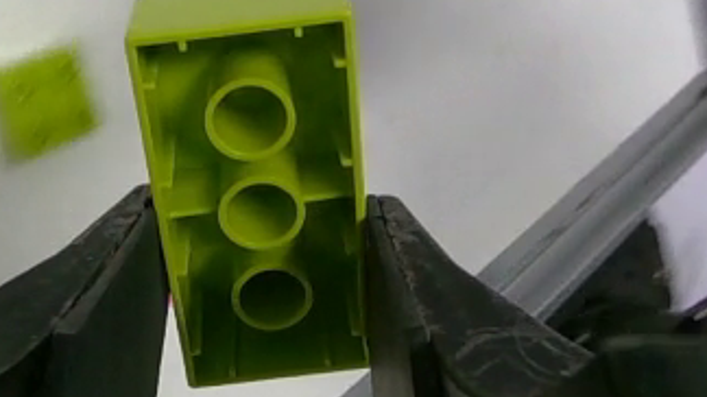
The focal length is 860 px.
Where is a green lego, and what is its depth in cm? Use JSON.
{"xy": [245, 90], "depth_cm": 13.4}
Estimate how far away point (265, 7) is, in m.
0.127
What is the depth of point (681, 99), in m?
0.628
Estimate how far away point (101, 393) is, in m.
0.095
